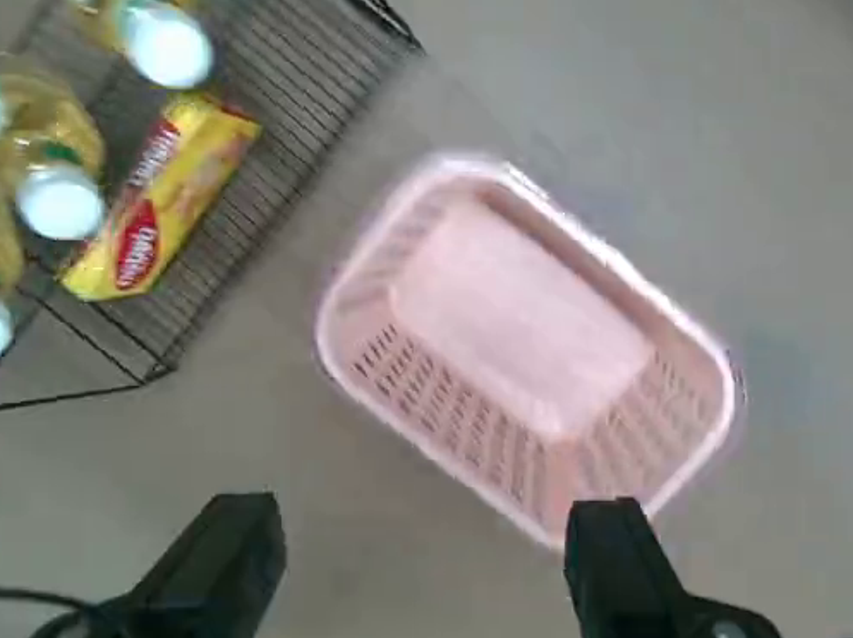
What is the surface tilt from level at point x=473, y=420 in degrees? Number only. 85
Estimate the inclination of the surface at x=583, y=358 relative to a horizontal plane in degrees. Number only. 0
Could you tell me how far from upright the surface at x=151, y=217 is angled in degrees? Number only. 13
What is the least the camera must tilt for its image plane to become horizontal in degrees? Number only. 12
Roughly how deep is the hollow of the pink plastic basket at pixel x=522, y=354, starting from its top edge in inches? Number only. 6.7
